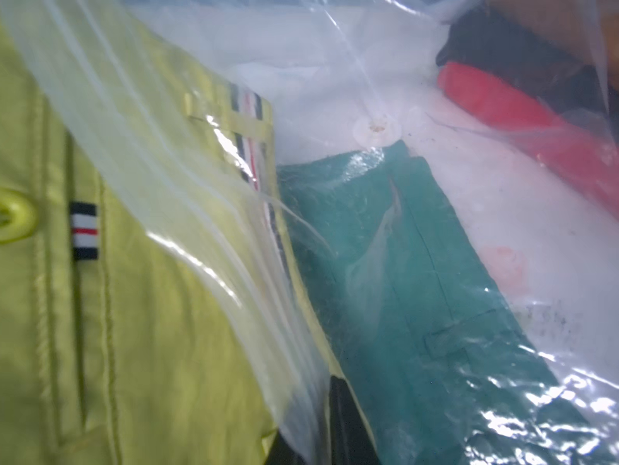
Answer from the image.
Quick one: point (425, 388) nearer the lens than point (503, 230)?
yes

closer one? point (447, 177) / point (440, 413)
point (440, 413)

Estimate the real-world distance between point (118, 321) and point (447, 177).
11.0 inches

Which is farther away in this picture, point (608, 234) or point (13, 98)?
point (608, 234)

